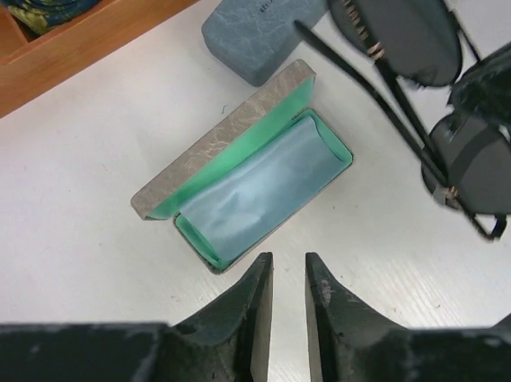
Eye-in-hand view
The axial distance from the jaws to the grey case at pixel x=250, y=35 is 22.4 cm.
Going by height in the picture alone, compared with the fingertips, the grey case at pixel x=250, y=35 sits higher.
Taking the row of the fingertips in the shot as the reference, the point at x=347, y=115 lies above it.
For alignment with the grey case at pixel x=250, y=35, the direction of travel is left.
